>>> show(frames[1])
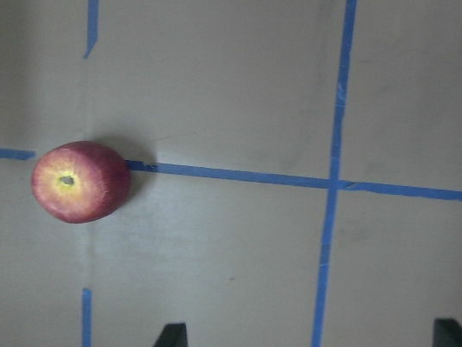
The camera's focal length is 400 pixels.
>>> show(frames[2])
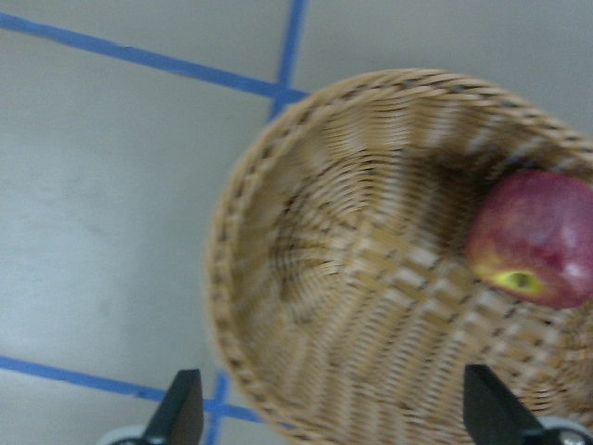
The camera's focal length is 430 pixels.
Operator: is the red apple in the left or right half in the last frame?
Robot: right
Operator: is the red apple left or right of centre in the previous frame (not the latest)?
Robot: left
